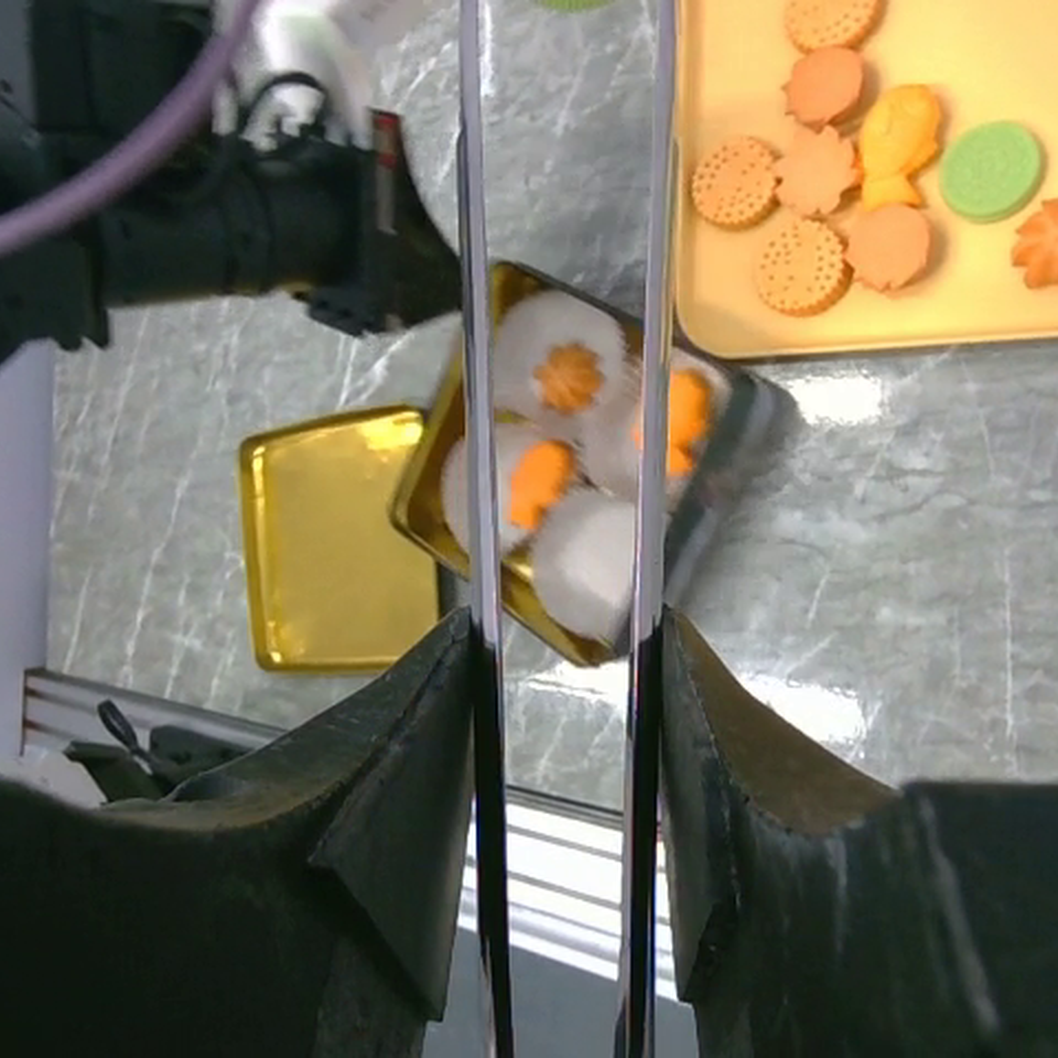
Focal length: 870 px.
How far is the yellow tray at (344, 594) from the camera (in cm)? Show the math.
True span ≈ 17.7 cm
Opposite edges: (326, 420), (350, 671)
Span in pixels = sqrt((350 - 326)^2 + (671 - 420)^2) = 252 px
Depth = focal length * true span / span in pixels = 870 * 17.7 / 252 = 61.1 cm
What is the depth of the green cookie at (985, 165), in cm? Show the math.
True span ≈ 4.4 cm
Opposite edges: (958, 138), (1024, 204)
Span in pixels = sqrt((1024 - 958)^2 + (204 - 138)^2) = 93 px
Depth = focal length * true span / span in pixels = 870 * 4.4 / 93 = 41.2 cm
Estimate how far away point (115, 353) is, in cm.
73.1
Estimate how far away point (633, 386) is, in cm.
48.6
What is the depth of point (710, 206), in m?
0.46
